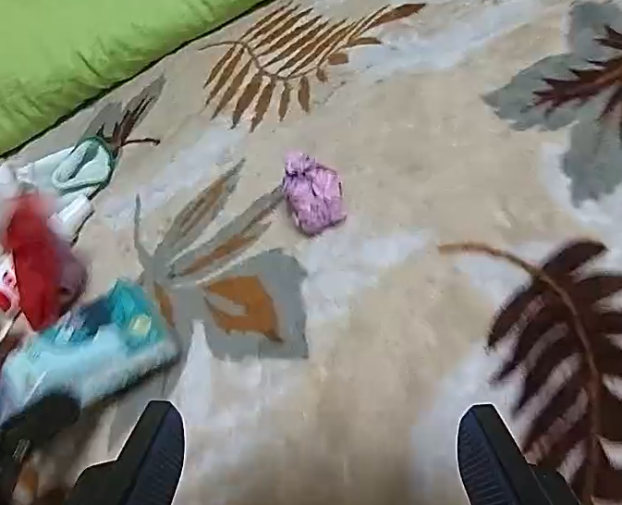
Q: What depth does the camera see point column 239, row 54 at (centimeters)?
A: About 40.1 cm
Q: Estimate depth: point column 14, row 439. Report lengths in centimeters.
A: About 18.2 cm
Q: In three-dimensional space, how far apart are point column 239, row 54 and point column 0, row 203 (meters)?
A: About 0.201 m
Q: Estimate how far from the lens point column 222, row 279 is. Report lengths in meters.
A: About 0.271 m
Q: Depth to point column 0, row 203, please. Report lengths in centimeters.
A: About 33.5 cm
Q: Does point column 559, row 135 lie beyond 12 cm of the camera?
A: Yes
